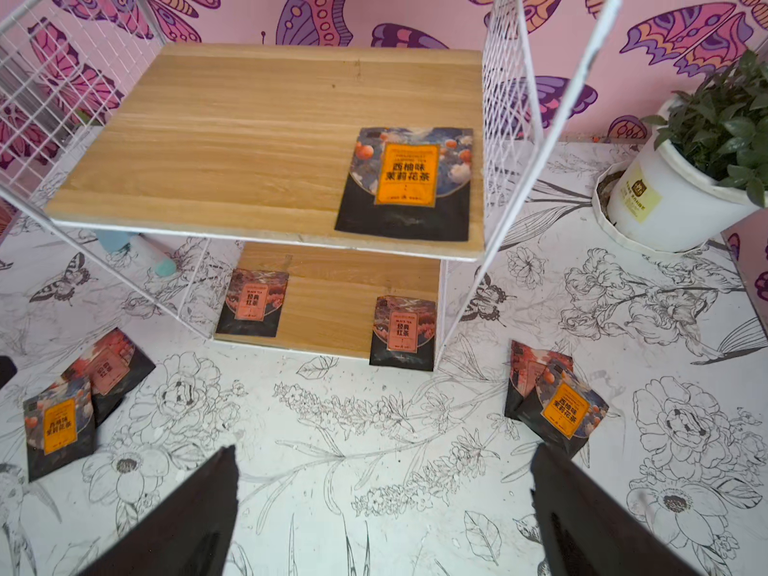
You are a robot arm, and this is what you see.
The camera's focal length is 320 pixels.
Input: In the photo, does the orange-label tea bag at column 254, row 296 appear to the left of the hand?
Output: yes
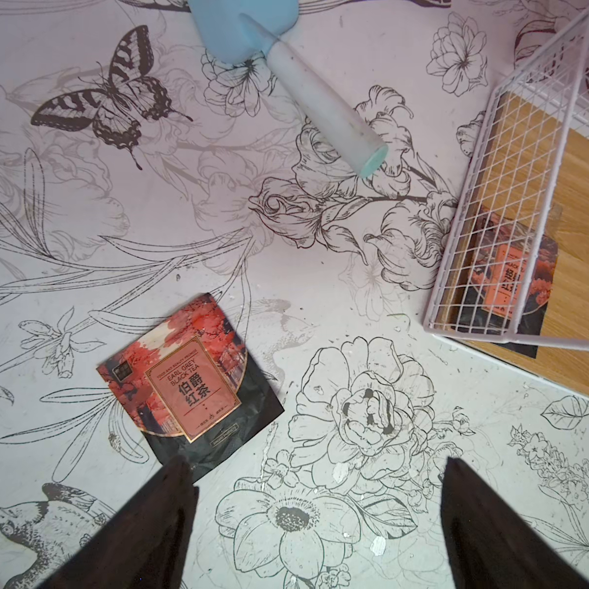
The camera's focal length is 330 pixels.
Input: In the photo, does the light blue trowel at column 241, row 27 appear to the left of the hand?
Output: yes
